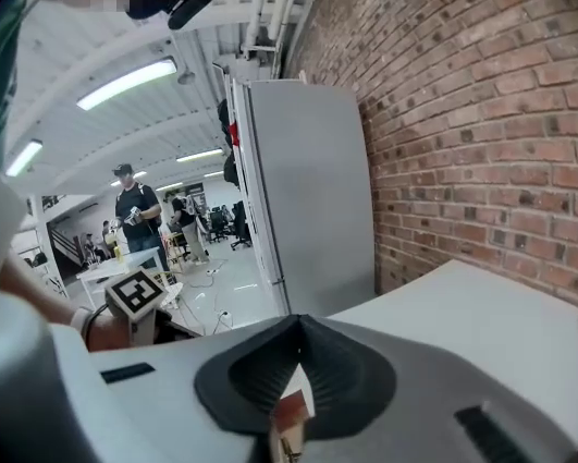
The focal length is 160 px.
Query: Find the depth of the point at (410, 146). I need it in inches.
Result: 19.9 inches.
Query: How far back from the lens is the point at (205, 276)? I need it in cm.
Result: 269.3 centimetres.
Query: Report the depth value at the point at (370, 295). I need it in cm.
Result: 83.2 centimetres.
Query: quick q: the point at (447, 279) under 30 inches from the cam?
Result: Yes.
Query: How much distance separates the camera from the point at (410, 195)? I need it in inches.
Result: 22.4 inches.
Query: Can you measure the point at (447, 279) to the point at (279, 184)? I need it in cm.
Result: 65.0 centimetres.
